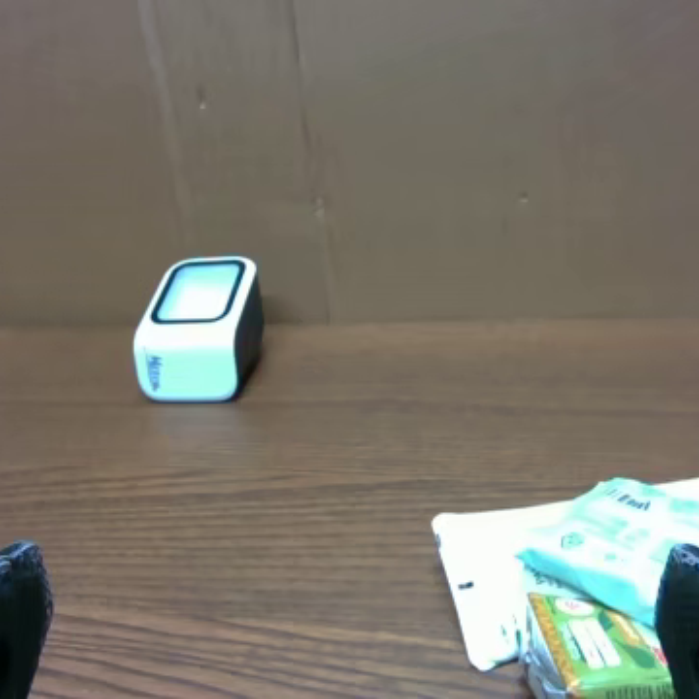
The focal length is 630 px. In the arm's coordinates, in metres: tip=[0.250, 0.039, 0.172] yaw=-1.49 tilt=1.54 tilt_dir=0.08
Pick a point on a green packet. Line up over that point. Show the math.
Green packet: at (595, 659)
Spot straight below the gripper: below the image
Error right in the image ≈ 0.074 m
Error up in the image ≈ 0.081 m
Image right, in the arm's axes = (cos(yaw), sin(yaw)) = (cos(-1.49), sin(-1.49)) = (0.081, -0.997)
Image up, in the arm's axes = (-sin(yaw), cos(yaw)) = (0.997, 0.081)
Move = error right * image right + error up * image up = 0.074 * (0.081, -0.997) + 0.081 * (0.997, 0.081) = (0.087, -0.067) m
Target = tip + move = (0.250, 0.039) + (0.087, -0.067) = (0.337, -0.028) m
Distance to move = sqrt(0.087^2 + (-0.067)^2) = 0.110 m
Already lined up (within 0.02 m)? 0.110 >= 0.02, so no
